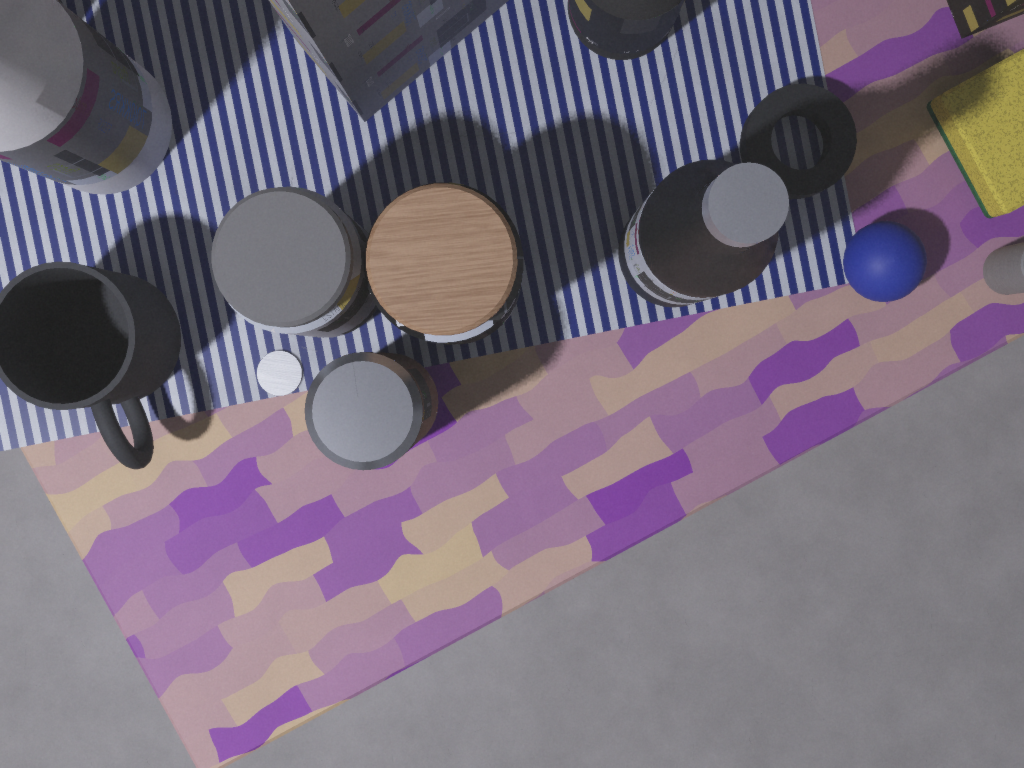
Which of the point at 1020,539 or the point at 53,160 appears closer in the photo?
the point at 53,160

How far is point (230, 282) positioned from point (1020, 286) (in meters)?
0.399

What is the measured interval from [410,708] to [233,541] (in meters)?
0.804

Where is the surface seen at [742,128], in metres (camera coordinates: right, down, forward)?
(0.125, -0.139, 0.724)

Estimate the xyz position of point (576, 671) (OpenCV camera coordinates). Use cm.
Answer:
(7.2, 32.0, 148.3)

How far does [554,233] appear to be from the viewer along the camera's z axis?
725mm

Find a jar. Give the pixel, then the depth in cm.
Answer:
[444,263], 58.9 cm

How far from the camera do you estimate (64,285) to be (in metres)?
0.696

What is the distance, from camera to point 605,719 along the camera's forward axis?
1484 millimetres

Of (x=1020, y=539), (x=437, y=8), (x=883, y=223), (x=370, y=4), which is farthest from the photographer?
(x=1020, y=539)

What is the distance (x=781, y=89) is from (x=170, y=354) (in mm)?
353

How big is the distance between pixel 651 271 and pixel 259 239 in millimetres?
177

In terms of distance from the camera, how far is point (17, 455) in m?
1.478

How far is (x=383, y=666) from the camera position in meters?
0.730

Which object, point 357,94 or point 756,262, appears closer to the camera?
point 756,262

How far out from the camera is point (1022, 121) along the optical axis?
69.6cm

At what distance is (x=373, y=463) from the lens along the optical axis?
0.595 meters

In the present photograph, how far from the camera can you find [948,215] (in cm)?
72.6
